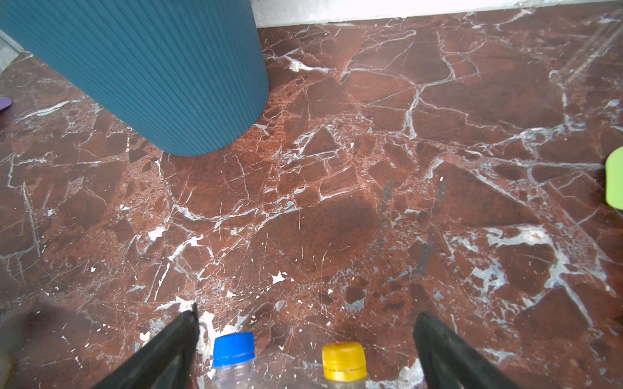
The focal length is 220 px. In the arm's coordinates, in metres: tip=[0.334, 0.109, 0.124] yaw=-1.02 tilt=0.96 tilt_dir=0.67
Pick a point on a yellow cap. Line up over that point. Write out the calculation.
Yellow cap: pixel (342, 355)
Going straight down, the gripper lands at: (323, 319)
Offset right in the image ≈ 0.015 m
Offset up in the image ≈ -0.021 m
Image right, in the arm's axes = (cos(yaw), sin(yaw)) = (cos(-1.02), sin(-1.02)) = (0.523, -0.852)
Image up, in the arm's axes = (-sin(yaw), cos(yaw)) = (0.852, 0.523)
Move = offset right * image right + offset up * image up = 0.015 * (0.523, -0.852) + (-0.021) * (0.852, 0.523) = (-0.010, -0.024) m
New position = tip + move = (0.334, 0.109) + (-0.010, -0.024) = (0.324, 0.085) m
Length of the move = sqrt((-0.010)^2 + (-0.024)^2) = 0.026 m
Already lined up (within 0.02 m)? 0.026 >= 0.02, so no
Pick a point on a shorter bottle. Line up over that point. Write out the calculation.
Shorter bottle: pixel (234, 346)
Going straight down, the gripper lands at: (323, 319)
Offset right in the image ≈ -0.062 m
Offset up in the image ≈ -0.016 m
Image right, in the arm's axes = (cos(yaw), sin(yaw)) = (cos(-1.02), sin(-1.02)) = (0.523, -0.852)
Image up, in the arm's axes = (-sin(yaw), cos(yaw)) = (0.852, 0.523)
Move = offset right * image right + offset up * image up = -0.062 * (0.523, -0.852) + (-0.016) * (0.852, 0.523) = (-0.046, 0.044) m
New position = tip + move = (0.334, 0.109) + (-0.046, 0.044) = (0.288, 0.153) m
Length of the move = sqrt((-0.046)^2 + 0.044^2) = 0.064 m
Already lined up (within 0.02 m)? 0.064 >= 0.02, so no
